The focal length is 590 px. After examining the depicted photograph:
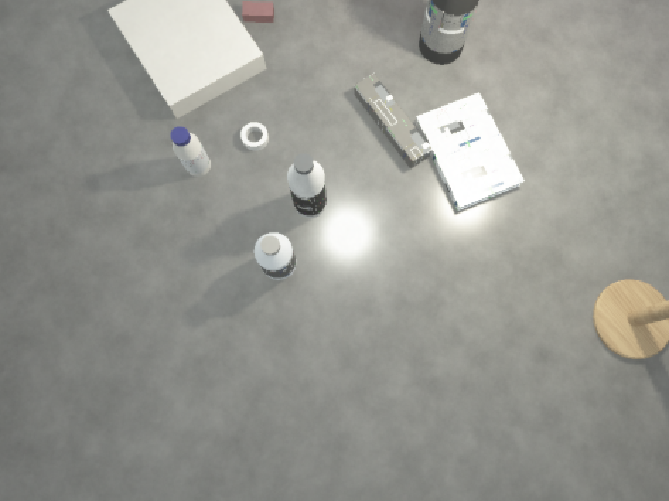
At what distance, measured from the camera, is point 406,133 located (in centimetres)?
107.5

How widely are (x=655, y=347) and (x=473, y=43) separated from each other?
2.202 ft

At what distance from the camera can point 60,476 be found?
979 millimetres

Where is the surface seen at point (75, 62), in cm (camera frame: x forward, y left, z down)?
(115.7, 49.3, -35.9)

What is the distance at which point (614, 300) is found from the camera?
1.019 metres

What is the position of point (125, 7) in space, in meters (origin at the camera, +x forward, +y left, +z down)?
(1.127, 0.390, -0.454)

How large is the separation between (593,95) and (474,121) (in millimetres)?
256

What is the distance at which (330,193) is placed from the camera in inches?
42.86

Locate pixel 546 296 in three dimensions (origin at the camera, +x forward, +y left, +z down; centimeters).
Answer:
(103.7, -38.4, 8.3)

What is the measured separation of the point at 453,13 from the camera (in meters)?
0.994

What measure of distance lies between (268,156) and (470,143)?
37.9cm

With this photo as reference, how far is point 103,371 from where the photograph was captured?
3.339 ft

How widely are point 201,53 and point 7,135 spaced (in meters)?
0.389

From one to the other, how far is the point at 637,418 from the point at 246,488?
2.219 feet

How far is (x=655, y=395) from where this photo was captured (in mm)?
992

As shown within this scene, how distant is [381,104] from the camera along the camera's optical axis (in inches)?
42.89

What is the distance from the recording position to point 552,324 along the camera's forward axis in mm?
1025
